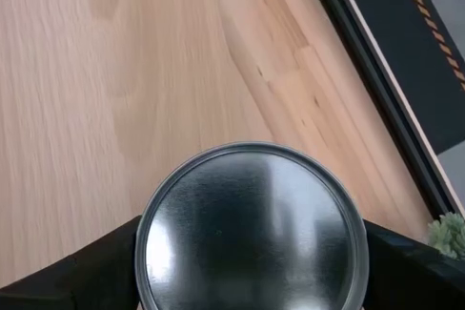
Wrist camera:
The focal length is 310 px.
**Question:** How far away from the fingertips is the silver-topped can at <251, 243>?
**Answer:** It's 0.6 in.

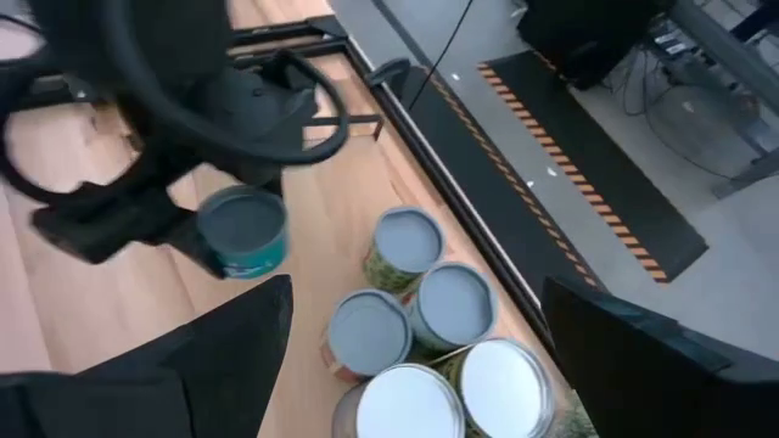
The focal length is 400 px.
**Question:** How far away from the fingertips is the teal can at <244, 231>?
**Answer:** It's 8.0 in.

